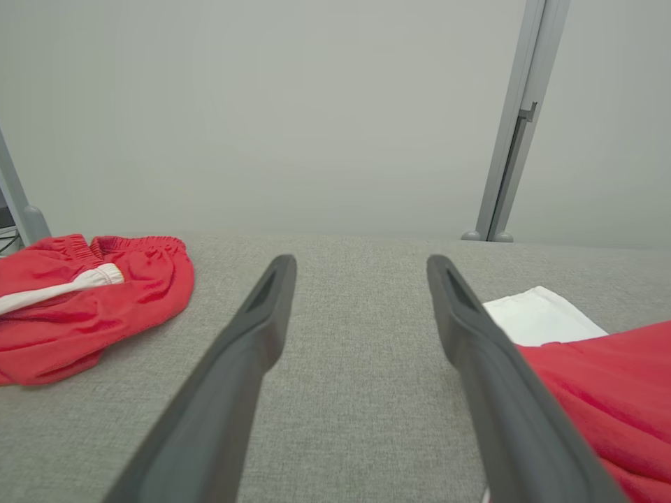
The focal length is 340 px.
- Let me know the depth of point (314,275).
- 339mm
- Point (170,80) or point (116,396): which one is farther away from the camera?
- point (170,80)
- Give the depth of point (430,366) relative to the camera.
- 234mm
